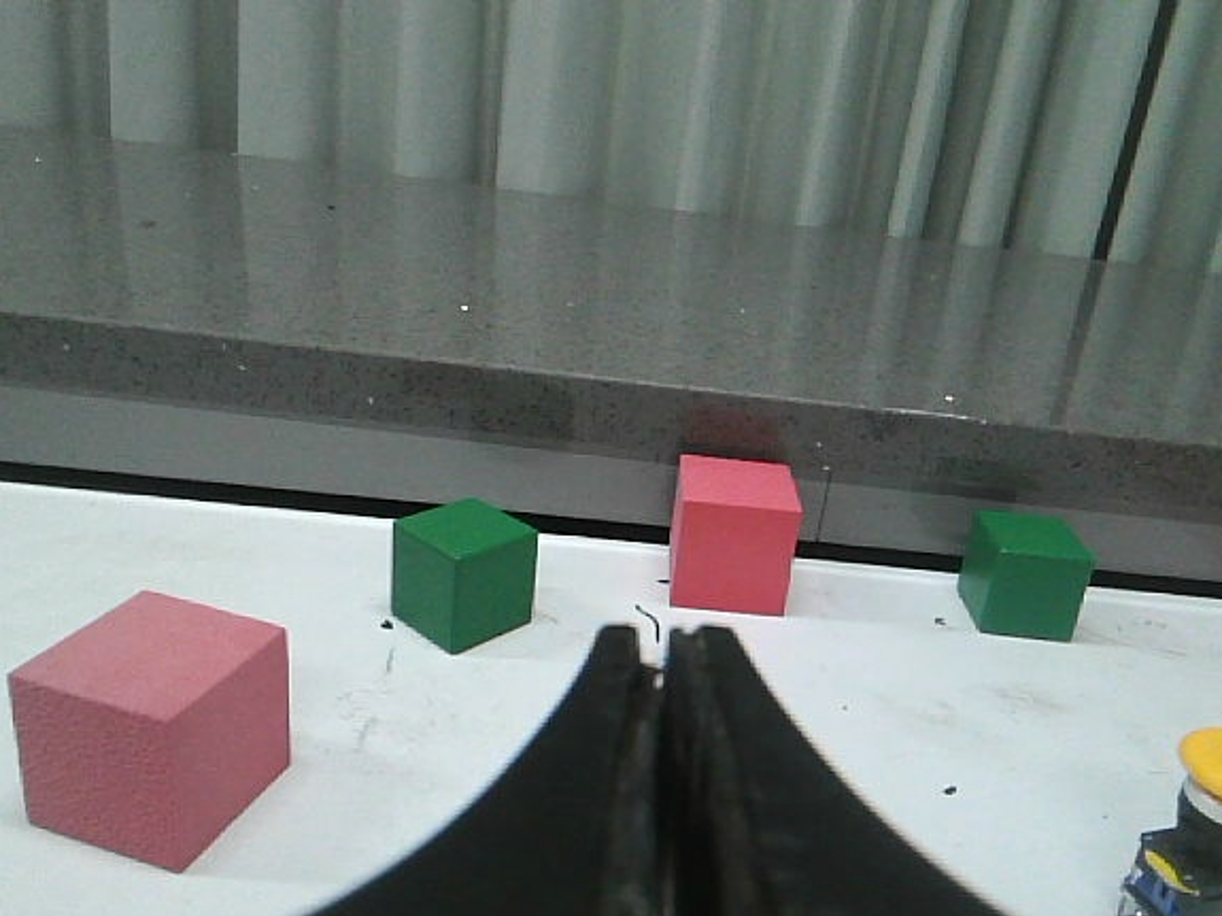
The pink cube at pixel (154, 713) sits 31.4cm from the camera.
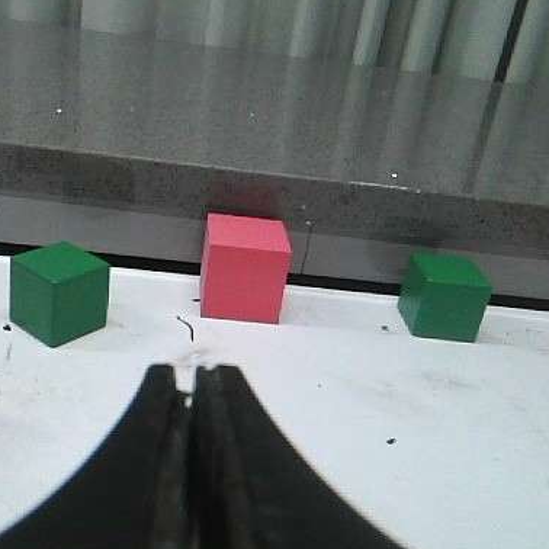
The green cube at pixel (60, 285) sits 44.9cm from the camera.
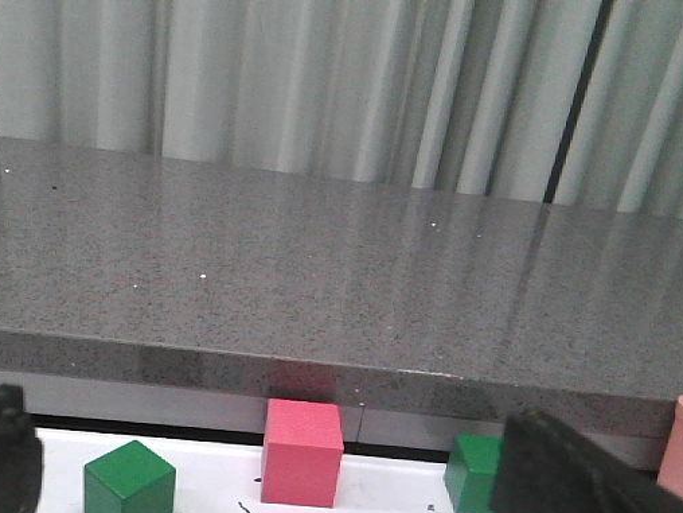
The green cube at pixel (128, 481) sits 46.5cm from the camera.
